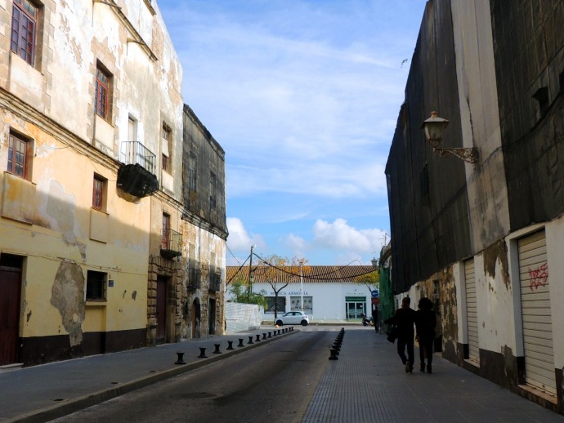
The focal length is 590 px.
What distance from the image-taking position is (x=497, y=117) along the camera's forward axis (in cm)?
1035

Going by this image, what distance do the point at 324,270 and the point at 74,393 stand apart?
204 feet

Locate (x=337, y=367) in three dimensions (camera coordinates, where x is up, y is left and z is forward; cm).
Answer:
(-381, -136, 1459)

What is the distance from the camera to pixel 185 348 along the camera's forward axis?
66.9 feet

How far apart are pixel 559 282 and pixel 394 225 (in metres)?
25.0

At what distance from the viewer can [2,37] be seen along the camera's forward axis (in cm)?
1272

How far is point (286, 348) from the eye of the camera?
2304cm

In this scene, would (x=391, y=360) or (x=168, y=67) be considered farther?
(x=168, y=67)

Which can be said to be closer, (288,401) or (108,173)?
(288,401)

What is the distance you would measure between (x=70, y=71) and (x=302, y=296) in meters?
54.7

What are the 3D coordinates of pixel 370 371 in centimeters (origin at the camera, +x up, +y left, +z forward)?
(-361, -199, 1351)

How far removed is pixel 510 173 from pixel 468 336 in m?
5.61

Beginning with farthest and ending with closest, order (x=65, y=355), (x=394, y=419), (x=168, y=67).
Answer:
1. (x=168, y=67)
2. (x=65, y=355)
3. (x=394, y=419)

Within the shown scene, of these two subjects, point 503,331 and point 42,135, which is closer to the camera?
point 503,331

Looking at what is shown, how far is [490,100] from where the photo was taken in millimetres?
10766

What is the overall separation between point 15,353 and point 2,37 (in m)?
7.09

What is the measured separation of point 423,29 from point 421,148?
383cm

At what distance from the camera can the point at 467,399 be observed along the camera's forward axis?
9229 mm

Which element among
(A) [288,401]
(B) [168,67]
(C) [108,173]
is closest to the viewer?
(A) [288,401]

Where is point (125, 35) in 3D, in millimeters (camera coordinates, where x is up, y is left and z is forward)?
(5960, 5306, 19914)

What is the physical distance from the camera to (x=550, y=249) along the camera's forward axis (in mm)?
8147

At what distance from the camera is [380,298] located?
41351 millimetres

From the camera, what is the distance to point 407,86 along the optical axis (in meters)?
23.0
